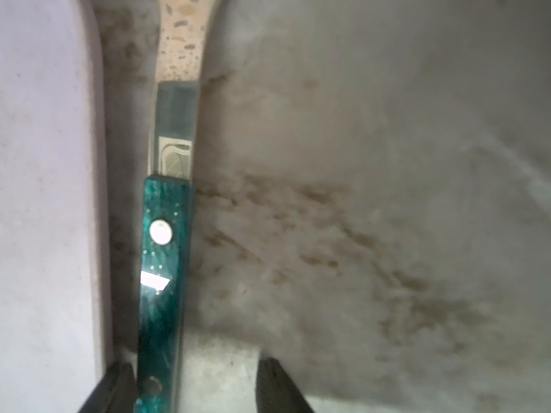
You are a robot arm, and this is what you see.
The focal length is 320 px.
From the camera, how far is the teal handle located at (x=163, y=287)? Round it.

8 cm

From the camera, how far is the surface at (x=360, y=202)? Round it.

9 cm

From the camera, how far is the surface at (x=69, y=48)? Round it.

7 cm

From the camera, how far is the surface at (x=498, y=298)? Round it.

10 cm

